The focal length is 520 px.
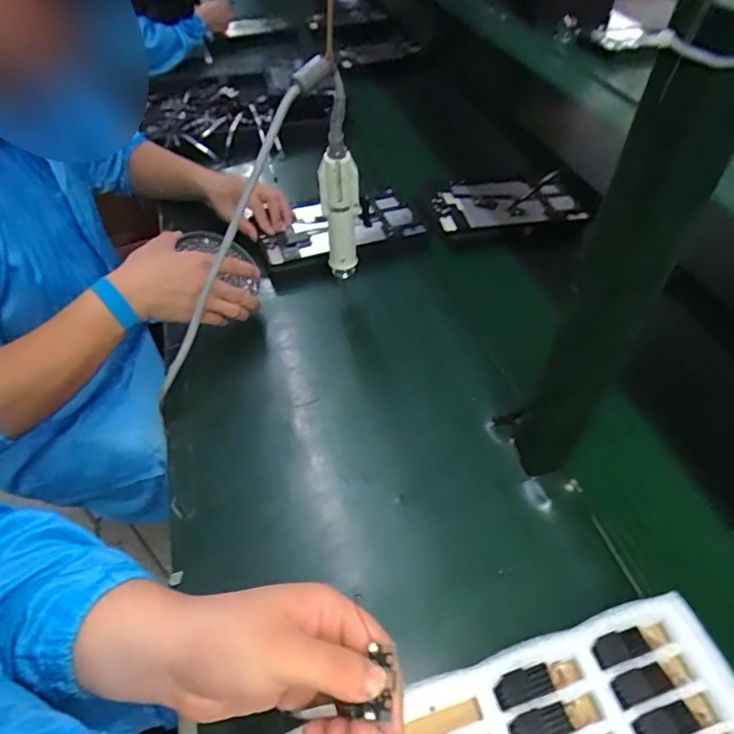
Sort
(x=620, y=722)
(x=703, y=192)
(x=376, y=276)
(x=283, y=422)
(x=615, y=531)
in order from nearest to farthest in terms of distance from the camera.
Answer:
(x=703, y=192), (x=620, y=722), (x=615, y=531), (x=283, y=422), (x=376, y=276)

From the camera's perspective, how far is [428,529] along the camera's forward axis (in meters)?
0.50

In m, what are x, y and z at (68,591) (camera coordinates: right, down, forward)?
(-0.180, 0.135, 0.311)

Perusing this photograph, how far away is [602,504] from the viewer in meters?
0.50

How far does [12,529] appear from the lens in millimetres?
349

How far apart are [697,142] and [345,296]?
1.619 feet

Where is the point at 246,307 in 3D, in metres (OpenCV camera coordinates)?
(-0.149, -0.074, 0.639)

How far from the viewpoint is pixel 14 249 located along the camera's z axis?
0.55 meters

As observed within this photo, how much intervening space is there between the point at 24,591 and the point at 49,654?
41 millimetres

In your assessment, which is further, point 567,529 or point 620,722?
point 567,529

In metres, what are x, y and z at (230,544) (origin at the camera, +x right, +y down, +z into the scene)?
(-0.126, 0.164, 0.478)

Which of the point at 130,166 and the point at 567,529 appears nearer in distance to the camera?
the point at 567,529

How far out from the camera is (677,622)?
15.21 inches

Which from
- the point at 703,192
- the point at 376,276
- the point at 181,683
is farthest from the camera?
the point at 376,276

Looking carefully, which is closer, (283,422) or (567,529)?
(567,529)

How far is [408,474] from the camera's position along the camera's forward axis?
537mm

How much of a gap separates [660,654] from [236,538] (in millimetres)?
355

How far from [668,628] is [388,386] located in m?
0.35

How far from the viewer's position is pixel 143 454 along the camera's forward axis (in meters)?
0.76

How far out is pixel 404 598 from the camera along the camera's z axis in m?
0.47

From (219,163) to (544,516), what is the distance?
0.89m

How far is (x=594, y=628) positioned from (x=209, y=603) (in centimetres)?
28.0

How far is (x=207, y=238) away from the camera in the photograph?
0.67 meters
